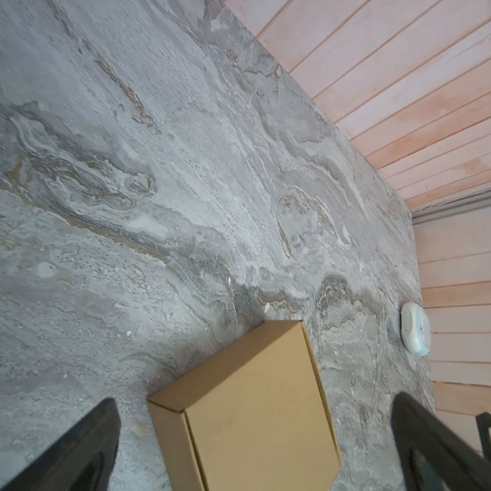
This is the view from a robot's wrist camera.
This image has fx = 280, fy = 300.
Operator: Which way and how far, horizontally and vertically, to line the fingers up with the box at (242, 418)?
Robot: 8 millimetres to the left / 115 millimetres down
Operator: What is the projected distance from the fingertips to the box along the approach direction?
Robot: 76 millimetres
